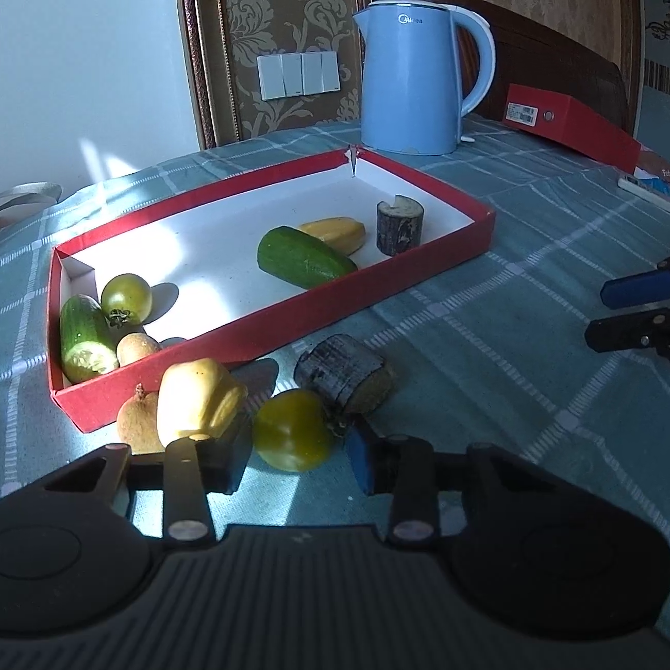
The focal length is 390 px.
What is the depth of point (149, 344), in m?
0.186
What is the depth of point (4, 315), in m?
0.266
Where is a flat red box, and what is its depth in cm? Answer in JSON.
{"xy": [571, 124], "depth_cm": 48.1}
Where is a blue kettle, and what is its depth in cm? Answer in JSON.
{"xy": [409, 83], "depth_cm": 43.0}
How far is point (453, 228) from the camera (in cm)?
30.0
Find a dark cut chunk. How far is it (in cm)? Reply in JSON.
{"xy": [345, 371], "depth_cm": 15.4}
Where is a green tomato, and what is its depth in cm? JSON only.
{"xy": [293, 438], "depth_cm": 13.3}
